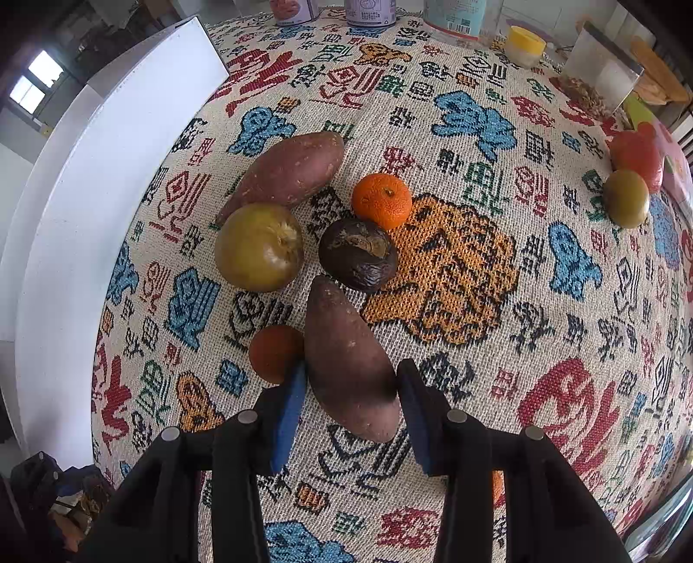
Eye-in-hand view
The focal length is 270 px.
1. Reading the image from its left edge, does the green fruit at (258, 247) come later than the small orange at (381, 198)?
no
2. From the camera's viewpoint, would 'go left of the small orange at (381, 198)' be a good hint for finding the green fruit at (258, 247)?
yes
